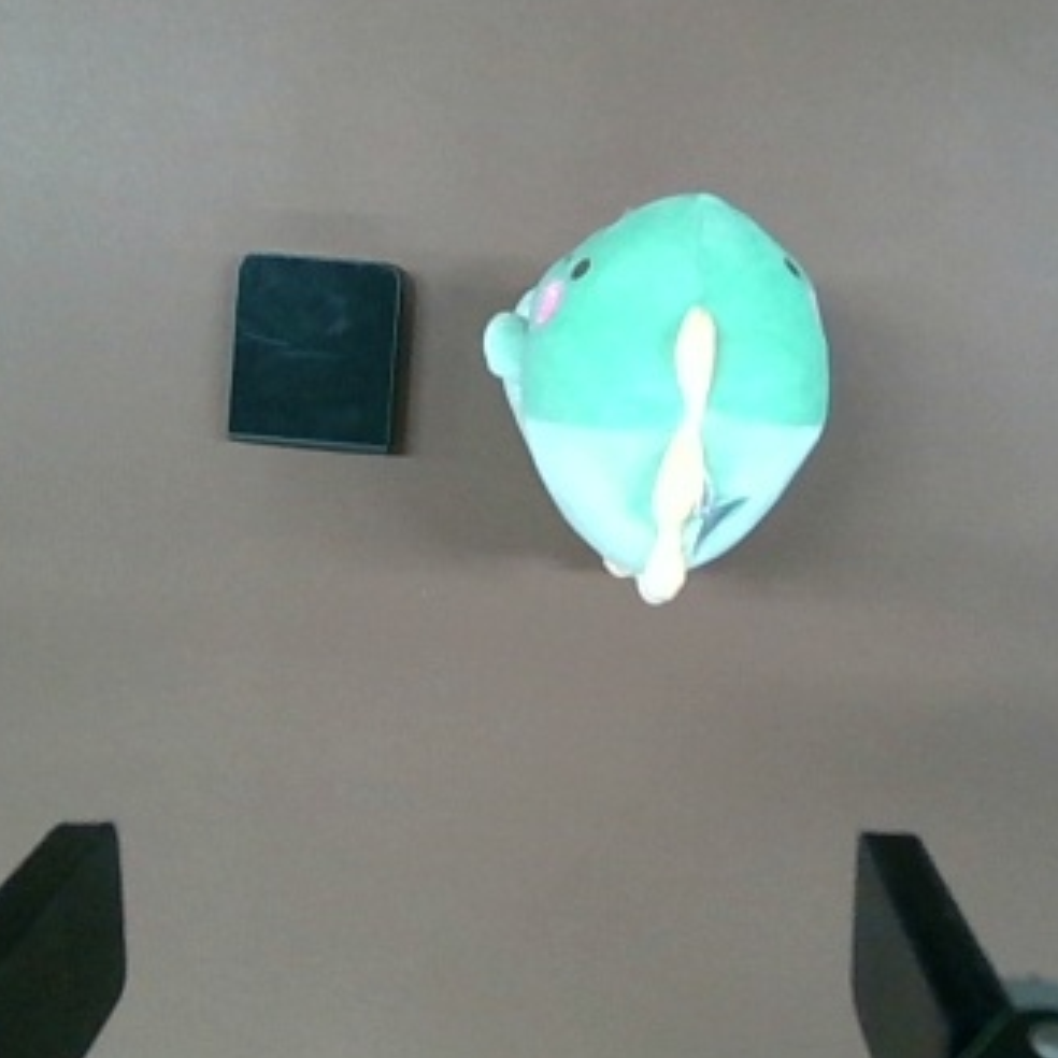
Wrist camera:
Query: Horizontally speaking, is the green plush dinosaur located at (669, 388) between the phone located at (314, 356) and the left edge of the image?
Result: no
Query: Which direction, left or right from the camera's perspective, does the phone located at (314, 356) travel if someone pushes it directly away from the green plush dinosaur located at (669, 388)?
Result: left
